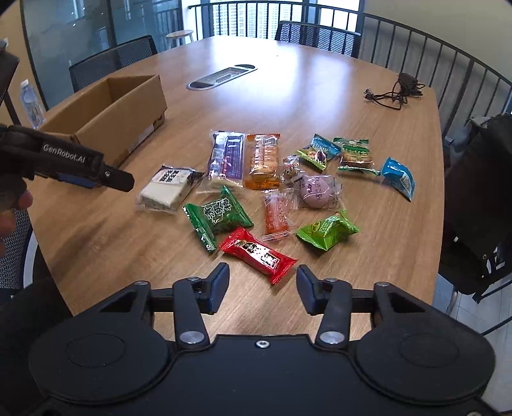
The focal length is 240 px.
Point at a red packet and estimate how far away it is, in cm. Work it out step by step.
Location: (240, 243)
Opposite edges: (229, 235), (286, 273)
Size in the image = √((286 - 229)² + (273 - 235)²) = 69 px
Physical size ≈ 7.0 cm
Distance = focal length · physical size / size in the image = 240 · 7.0 / 69 = 24.3 cm
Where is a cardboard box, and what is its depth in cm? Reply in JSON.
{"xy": [111, 117], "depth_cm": 27.8}
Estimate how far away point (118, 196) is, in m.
0.294
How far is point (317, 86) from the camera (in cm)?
55.1
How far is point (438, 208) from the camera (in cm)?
29.5
